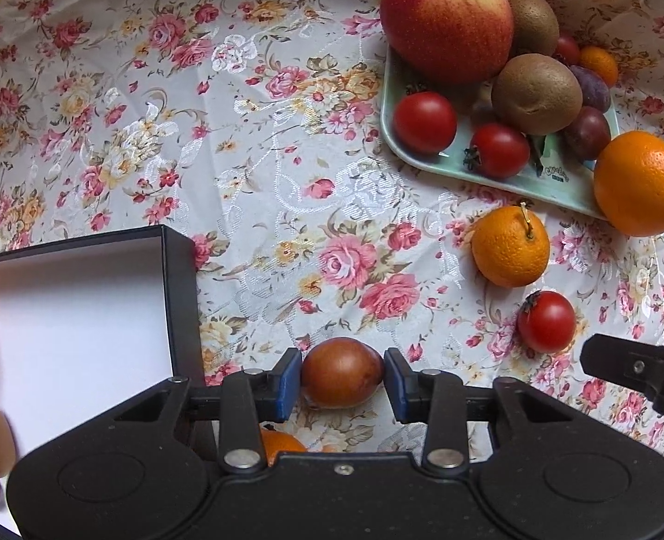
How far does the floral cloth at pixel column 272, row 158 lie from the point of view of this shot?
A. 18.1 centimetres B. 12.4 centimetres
A. 18.1 centimetres
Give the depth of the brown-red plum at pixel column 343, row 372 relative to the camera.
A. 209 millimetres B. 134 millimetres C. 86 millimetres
B. 134 millimetres
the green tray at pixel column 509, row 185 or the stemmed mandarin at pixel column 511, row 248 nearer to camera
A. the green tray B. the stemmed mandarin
B. the stemmed mandarin
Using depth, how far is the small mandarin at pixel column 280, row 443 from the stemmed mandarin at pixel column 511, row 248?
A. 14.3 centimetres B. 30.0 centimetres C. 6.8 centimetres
A. 14.3 centimetres
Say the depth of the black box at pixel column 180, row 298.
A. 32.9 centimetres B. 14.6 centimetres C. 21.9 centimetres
B. 14.6 centimetres
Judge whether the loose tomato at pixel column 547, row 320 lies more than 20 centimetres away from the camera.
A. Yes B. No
B. No
